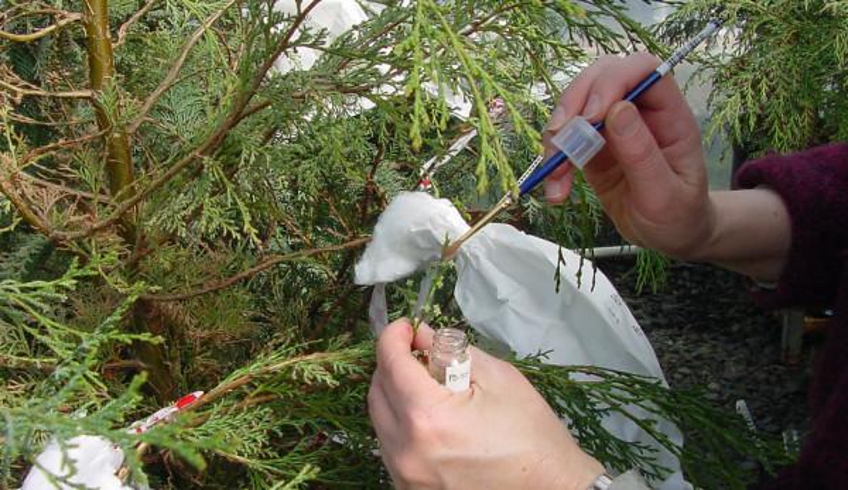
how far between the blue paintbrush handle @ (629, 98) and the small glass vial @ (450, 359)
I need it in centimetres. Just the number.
18.5

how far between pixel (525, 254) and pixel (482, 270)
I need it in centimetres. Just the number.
2.8

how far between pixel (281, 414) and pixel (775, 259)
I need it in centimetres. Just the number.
31.3

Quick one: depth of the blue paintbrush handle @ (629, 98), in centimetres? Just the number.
64.7

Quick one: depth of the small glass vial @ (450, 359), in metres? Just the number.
0.555

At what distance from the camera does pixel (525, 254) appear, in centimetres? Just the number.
76.5

